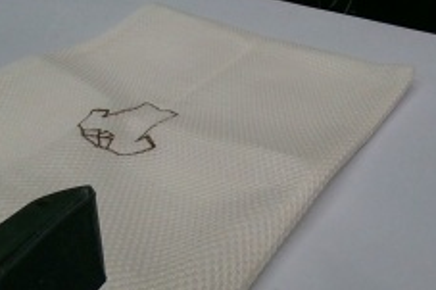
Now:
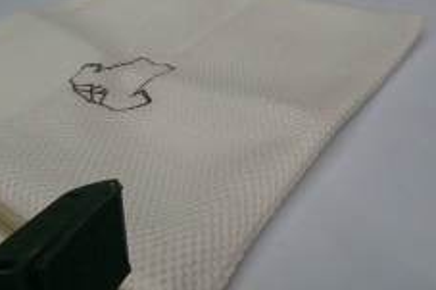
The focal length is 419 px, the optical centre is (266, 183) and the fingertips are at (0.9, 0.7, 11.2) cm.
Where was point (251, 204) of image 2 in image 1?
[249, 251]
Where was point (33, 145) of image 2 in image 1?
[43, 189]
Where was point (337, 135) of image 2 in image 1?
[330, 184]
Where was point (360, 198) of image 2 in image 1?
[352, 246]
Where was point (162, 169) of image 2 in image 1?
[164, 215]
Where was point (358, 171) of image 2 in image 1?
[350, 220]
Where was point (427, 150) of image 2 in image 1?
[416, 200]
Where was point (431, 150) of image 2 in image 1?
[419, 200]
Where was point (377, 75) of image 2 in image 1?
[368, 125]
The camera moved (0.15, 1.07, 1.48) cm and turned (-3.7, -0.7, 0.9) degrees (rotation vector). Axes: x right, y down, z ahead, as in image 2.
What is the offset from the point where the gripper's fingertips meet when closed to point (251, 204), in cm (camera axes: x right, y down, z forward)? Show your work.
Same point in image 1: (249, 251)
Lens distortion: small
Without the rotation = (249, 251) rotated by (3.7, 0.7, -0.9) degrees = (255, 224)
Parallax in y = 224 - 204 = 20 px
Pixels from centre = 224 - 183 = 41 px
Depth = (focal length * move down - pixels from centre * move ahead) / parallax = (419 * 1.07 - 41 * 1.48) / 20 = (448.33 - 60.68) / 20 = 387.65 / 20 = 19.4 cm
Right of the camera = (x - centre x) * depth / focal length = (251 - 266) * 19.4 / 419 = -0.7 cm
Down from the camera = (y - centre y) * depth / focal length = (204 - 183) * 19.4 / 419 = 1.0 cm
From the fingertips = (right, down, depth) - fingertips = (-0.7, 1.0, 19.4) - (0.9, 0.7, 11.2) = (-1.6, 0.3, 8.2) cm
Would closing now pinch that exact spot? no
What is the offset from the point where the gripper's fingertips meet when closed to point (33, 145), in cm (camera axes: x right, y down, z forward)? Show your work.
Same point in image 1: (43, 189)
Lens distortion: small
Without the rotation = (43, 189) rotated by (3.7, 0.7, -0.9) degrees = (49, 165)
Parallax in y = 165 - 145 = 20 px
Pixels from centre = 165 - 183 = -18 px
Depth = (focal length * move down - pixels from centre * move ahead) / parallax = (419 * 1.07 - (-18) * 1.48) / 20 = (448.33 - (-26.64)) / 20 = 474.97 / 20 = 23.7 cm
Right of the camera = (x - centre x) * depth / focal length = (33 - 266) * 23.7 / 419 = -13.2 cm
Down from the camera = (y - centre y) * depth / focal length = (145 - 183) * 23.7 / 419 = -2.1 cm
From the fingertips = (right, down, depth) - fingertips = (-13.2, -2.1, 23.7) - (0.9, 0.7, 11.2) = (-14.1, -2.8, 12.5) cm
Would closing now pinch that exact spot? no
